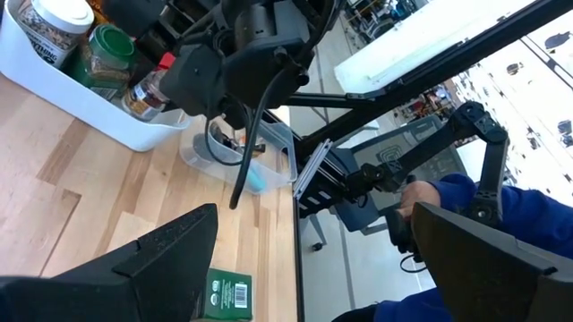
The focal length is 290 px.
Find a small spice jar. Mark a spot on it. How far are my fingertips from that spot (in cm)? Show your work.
Where the fingertips would meet: at (315, 214), depth ≈ 11.0 cm
Small spice jar: at (144, 101), depth ≈ 33.7 cm
Ahead = object depth - fingertip depth = 33.7 - 11.0 = 22.7 cm
Right of the fingertips ≈ -17.9 cm
Down from the fingertips ≈ -9.2 cm
Total distance = √(ahead² + right² + down²) = √(22.7² + (-17.9)² + (-9.2)²) = 30.3 cm
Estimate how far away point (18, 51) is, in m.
0.28
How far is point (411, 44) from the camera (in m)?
3.79
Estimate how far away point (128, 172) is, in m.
0.36
